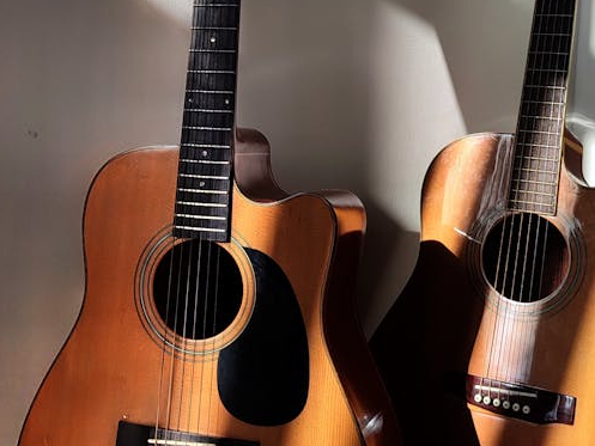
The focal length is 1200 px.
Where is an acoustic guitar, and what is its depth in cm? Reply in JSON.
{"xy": [216, 347], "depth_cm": 123.1}
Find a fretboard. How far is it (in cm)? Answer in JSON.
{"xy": [216, 35], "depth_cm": 126.6}
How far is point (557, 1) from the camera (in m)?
1.375
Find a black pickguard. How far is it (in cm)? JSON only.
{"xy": [266, 353], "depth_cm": 122.0}
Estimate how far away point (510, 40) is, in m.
1.595
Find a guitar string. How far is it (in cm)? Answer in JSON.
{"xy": [229, 99], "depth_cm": 125.4}
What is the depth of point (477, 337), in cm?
134.5
